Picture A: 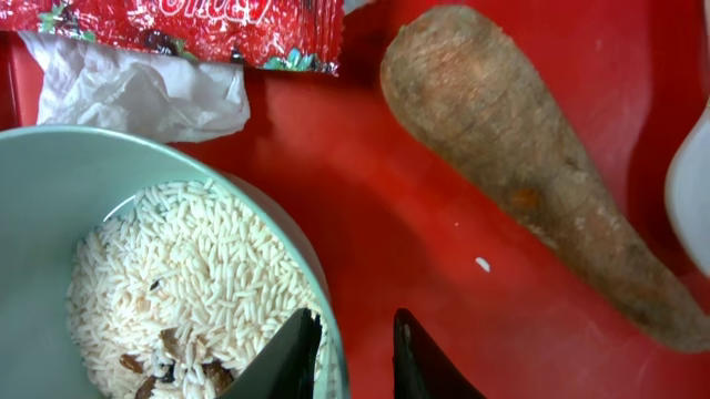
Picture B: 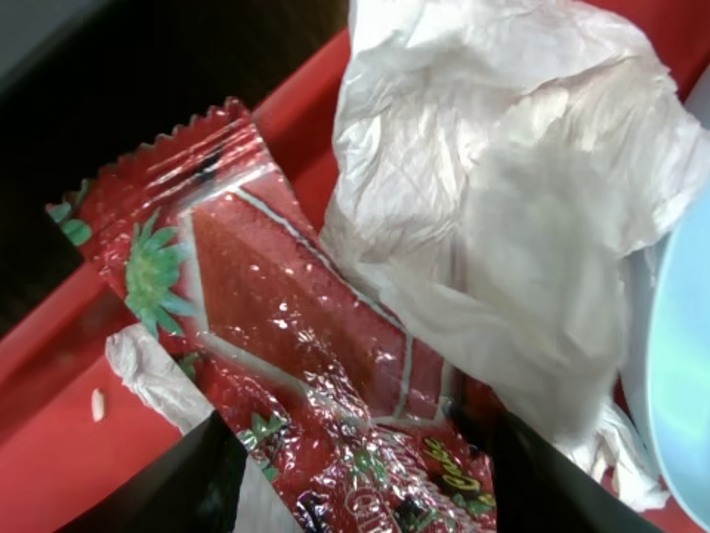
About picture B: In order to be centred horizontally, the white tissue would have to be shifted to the left.
